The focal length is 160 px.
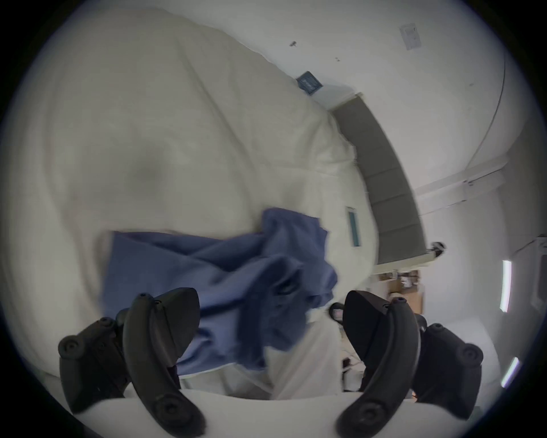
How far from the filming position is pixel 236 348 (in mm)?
168

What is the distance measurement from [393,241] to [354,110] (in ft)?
2.98

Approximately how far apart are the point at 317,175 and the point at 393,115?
58.56 inches

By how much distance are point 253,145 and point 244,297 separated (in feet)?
0.91

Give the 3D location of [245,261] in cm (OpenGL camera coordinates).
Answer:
(-3.9, -5.7, -21.4)

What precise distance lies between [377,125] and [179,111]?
1074 mm

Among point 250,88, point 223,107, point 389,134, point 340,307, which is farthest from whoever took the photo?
point 389,134

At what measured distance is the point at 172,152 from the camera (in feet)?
0.61

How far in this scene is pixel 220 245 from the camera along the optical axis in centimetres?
20.0

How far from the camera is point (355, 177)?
2.525 feet

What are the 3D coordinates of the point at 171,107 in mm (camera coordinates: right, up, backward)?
(-169, 185, -188)

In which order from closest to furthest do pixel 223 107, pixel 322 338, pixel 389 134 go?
pixel 223 107
pixel 322 338
pixel 389 134

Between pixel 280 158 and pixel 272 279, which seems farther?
pixel 280 158

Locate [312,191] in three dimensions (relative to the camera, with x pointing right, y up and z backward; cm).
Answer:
(10.5, 7.8, -43.3)

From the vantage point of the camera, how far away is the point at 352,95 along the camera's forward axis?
893 mm

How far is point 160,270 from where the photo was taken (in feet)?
0.46

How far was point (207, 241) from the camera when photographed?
0.19 m

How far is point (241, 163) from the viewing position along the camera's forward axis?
27.1 cm

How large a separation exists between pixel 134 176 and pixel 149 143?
53 millimetres

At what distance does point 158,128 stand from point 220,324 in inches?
11.10

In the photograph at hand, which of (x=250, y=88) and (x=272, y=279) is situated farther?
(x=250, y=88)

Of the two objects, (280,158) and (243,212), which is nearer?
(243,212)

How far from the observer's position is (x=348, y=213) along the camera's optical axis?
60.1 centimetres
